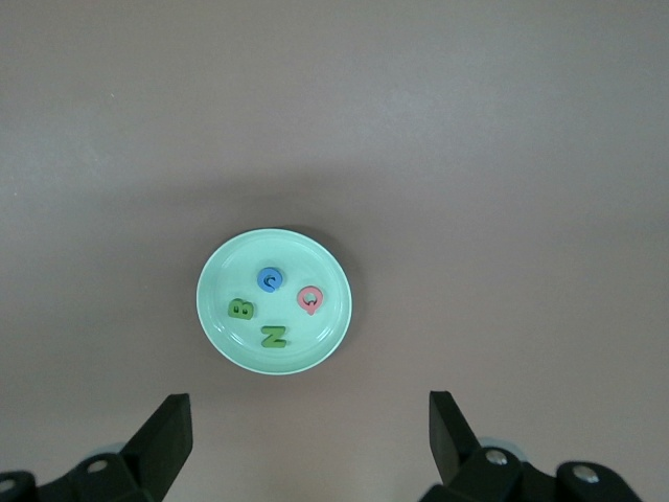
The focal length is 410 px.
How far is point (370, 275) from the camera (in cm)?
52.9
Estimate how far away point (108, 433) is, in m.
0.60
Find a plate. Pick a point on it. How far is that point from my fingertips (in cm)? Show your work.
Where the fingertips would meet: at (310, 400), depth ≈ 16.4 cm
Plate: at (275, 302), depth ≈ 53.9 cm
Forward = object depth - fingertip depth = 53.9 - 16.4 = 37.5 cm
Right of the fingertips ≈ -7.1 cm
Down from the fingertips ≈ 0.7 cm
Total distance = √(forward² + right² + down²) = √(37.5² + (-7.1)² + 0.7²) = 38.2 cm
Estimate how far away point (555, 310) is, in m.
0.53
